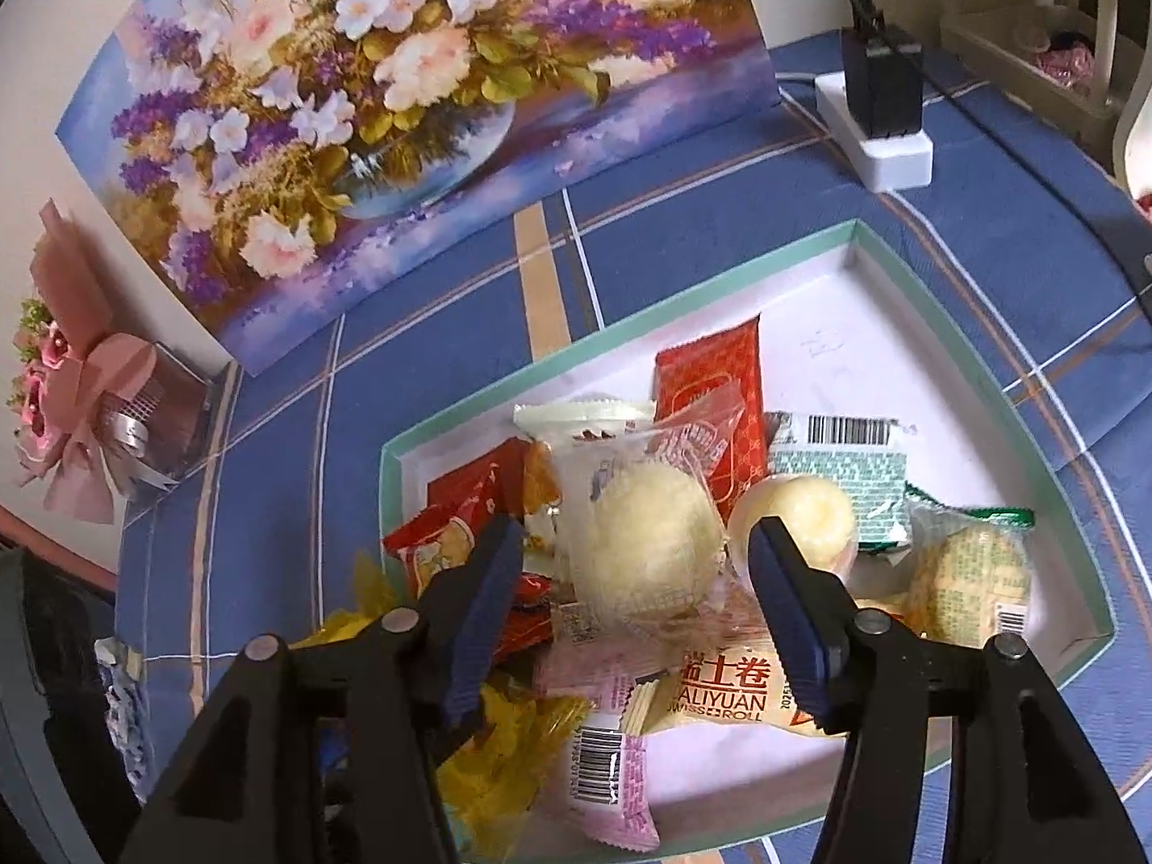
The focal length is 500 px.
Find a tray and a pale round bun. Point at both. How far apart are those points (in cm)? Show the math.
Tray: pixel (857, 336), depth ≈ 22.5 cm
Pale round bun: pixel (655, 544), depth ≈ 14.4 cm
Offset in the image plane ≈ 12.7 cm
Depth offset = 22.5 − 14.4 = 8.1 cm
Straight-line distance = √(offset in the image plane² + depth offset²) = √(12.7² + 8.1²) = 15.1 cm
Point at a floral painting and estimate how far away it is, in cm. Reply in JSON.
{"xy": [418, 31], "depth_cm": 25.6}
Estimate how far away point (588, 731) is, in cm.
14.7
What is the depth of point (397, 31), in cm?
25.1
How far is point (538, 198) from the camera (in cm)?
37.3
